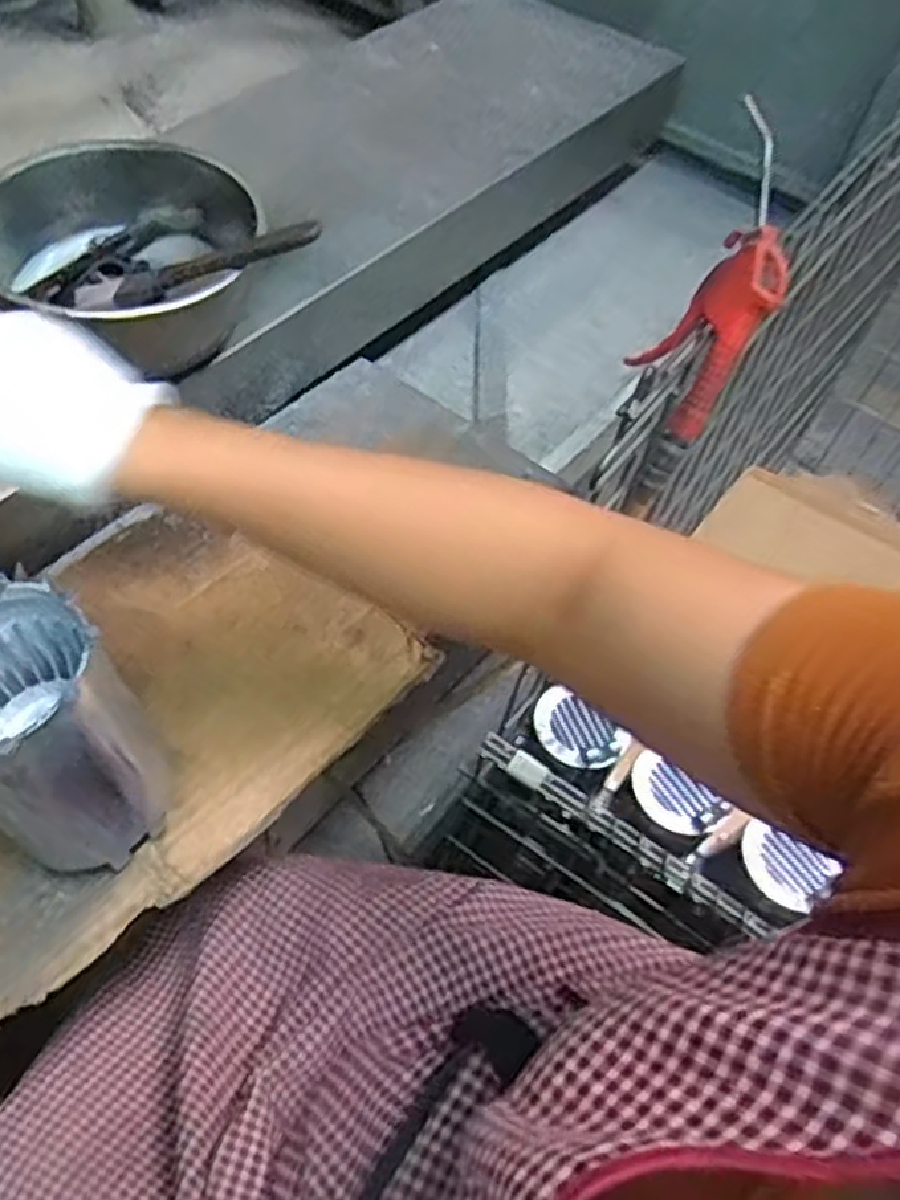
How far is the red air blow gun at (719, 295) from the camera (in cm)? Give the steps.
Edge pixels: (750, 95), (682, 447)
Real size ≈ 23.8 cm
Apparent size = √((750 − 682)² + (447 − 95)²) = 359 px
Focal length ≈ 940 px
Distance from the camera = focal length × real size ÷ apparent size = 940 × 23.8 ÷ 359 = 62.3 cm
